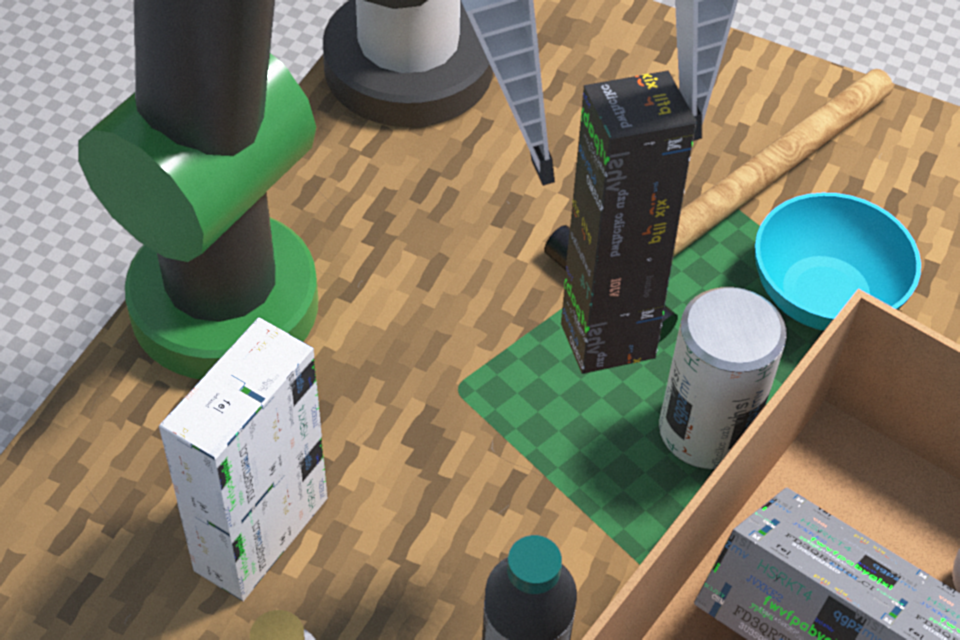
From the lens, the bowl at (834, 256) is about 47 in away.
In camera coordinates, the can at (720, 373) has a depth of 39 in.
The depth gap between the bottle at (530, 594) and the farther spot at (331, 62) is 14 in.
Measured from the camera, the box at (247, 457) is 36 in away.
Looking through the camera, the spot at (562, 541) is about 41 in away.
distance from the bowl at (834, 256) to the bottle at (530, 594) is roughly 17 in
